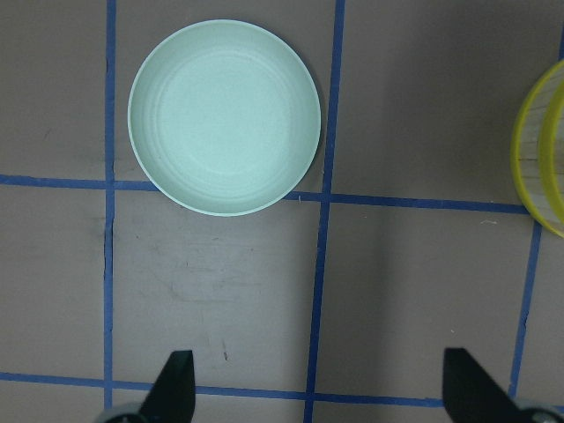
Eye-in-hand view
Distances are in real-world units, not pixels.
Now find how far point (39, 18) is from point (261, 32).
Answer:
24.2 cm
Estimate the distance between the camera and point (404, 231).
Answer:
46.3 cm
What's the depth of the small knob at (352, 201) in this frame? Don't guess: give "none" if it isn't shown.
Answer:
none
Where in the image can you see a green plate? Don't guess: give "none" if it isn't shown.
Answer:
(225, 116)
